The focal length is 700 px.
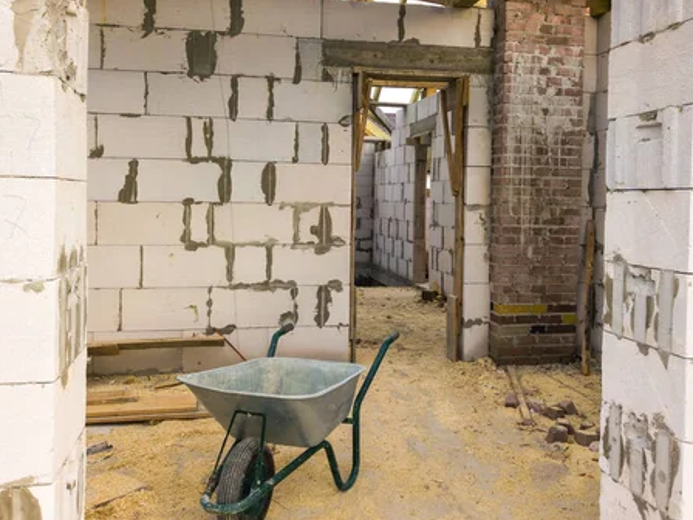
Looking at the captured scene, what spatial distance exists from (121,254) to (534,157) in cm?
377

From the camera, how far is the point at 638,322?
2.56 m

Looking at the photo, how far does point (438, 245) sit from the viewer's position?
33.5ft

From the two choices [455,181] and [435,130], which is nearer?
[455,181]

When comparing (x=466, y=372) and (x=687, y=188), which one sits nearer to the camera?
(x=687, y=188)

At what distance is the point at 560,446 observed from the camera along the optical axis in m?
4.72

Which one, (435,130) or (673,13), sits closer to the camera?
(673,13)

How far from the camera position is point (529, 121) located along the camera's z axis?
6.38m

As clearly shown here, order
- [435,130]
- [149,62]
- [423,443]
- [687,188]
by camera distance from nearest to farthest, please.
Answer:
[687,188] < [423,443] < [149,62] < [435,130]

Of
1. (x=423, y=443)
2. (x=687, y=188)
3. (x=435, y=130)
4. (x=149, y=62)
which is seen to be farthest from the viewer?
(x=435, y=130)

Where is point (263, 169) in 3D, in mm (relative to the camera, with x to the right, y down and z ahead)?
(-723, -793, 6189)

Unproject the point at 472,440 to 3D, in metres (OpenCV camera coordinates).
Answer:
(0.87, 1.25, 4.87)

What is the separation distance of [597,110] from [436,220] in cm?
390

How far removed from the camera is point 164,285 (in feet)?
20.2

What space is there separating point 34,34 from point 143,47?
4140 millimetres

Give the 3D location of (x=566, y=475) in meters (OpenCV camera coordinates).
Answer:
(1.33, 1.30, 4.22)

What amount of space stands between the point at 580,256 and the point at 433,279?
3.94m

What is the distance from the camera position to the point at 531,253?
256 inches

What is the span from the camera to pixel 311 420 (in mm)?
3446

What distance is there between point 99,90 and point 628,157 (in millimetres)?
4710

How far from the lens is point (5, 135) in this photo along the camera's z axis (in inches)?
81.3

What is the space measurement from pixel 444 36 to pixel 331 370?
12.4 ft

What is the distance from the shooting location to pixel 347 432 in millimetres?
5023
